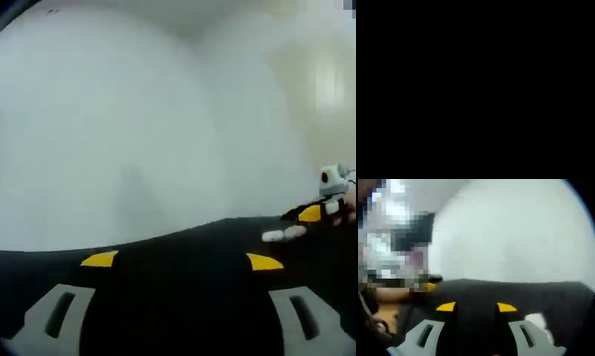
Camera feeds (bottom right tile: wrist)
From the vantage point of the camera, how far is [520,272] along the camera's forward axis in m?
0.50

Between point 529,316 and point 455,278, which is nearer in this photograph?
point 529,316

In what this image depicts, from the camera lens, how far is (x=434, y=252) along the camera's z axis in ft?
5.33

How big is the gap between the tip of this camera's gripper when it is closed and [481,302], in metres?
0.17

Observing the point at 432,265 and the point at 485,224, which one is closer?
the point at 485,224

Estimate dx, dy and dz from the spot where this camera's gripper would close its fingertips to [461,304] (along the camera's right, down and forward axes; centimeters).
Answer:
(-7.0, 8.4, 14.2)

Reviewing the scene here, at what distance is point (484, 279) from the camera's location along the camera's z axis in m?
0.73

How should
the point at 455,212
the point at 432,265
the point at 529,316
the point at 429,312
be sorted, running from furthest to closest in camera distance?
the point at 432,265 → the point at 455,212 → the point at 429,312 → the point at 529,316

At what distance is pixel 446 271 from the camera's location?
1.24 m

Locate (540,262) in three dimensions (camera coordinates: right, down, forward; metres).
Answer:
(0.412, -0.036, 0.385)

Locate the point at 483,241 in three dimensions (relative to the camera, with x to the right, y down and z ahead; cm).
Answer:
(6.2, -24.2, 68.3)

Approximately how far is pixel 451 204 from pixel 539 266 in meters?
1.60

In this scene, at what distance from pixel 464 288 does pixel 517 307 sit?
0.36 meters

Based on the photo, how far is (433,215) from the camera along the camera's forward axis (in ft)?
1.93

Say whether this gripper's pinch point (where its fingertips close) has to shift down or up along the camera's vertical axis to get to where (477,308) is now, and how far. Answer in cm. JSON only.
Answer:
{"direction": "down", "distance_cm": 7.9}

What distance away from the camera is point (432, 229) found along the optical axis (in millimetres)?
608

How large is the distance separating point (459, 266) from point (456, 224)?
0.59m

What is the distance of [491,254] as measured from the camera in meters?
0.65

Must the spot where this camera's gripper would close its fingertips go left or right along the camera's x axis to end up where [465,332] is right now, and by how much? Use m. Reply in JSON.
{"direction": "left", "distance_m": 0.036}

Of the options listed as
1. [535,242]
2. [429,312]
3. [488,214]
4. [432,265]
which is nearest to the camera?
[429,312]

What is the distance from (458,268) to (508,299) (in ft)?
2.67

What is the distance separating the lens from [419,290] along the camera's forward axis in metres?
0.25

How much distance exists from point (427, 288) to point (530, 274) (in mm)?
592

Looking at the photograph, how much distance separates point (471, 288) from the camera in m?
0.50

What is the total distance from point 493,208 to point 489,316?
789mm

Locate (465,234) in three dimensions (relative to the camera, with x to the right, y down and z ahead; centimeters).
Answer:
(-13.6, -39.5, 84.3)
